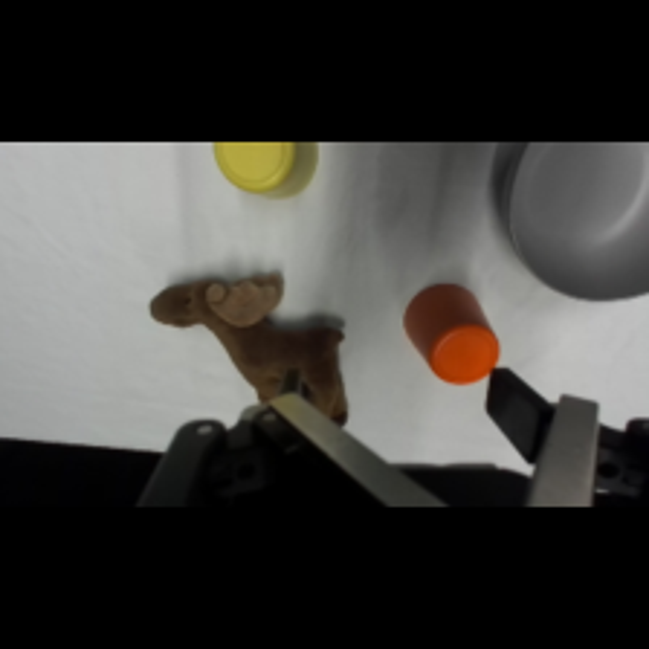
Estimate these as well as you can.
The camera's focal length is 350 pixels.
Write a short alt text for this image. A gripper hovers over a white cloth holding a toy moose, a grey dish, and orange and yellow cup-like objects.
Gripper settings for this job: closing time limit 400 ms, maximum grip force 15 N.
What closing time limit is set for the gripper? The closing time limit is 400 ms.
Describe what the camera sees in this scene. A robot gripper's open jaws reach in from the bottom over a surface covered in white cloth. On the cloth are a brown toy moose, an orange cup-like object, a yellow round object at the top edge and a grey round dish at the right. Black bands fill the top and bottom of the picture.
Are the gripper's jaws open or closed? The jaws are open, with a wide gap between them.
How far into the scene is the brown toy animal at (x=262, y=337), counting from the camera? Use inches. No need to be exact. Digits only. 13
